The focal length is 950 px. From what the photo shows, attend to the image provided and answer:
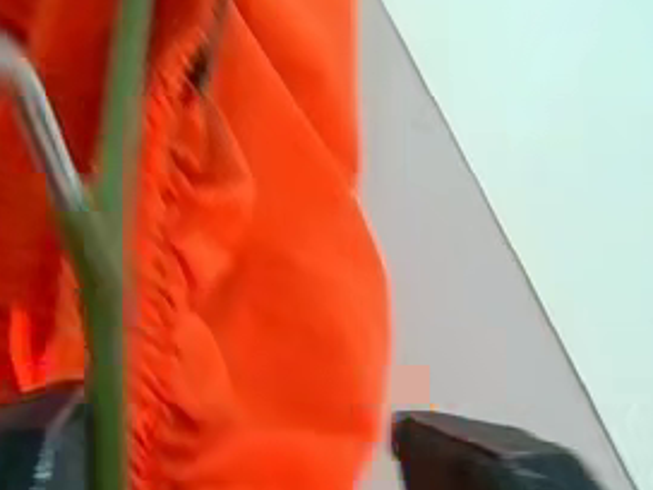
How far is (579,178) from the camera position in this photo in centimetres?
35.2

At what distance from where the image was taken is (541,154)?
1.148 ft

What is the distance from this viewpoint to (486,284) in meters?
0.31

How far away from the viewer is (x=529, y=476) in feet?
0.25

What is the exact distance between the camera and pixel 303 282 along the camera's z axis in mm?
222

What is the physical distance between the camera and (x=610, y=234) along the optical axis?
1.131 ft

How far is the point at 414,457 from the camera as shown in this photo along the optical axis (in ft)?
0.32

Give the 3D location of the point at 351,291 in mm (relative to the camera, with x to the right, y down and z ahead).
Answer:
(6, 12, 230)

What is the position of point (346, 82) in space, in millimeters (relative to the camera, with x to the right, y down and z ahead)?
(5, -45, 282)

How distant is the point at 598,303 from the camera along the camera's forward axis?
327 mm
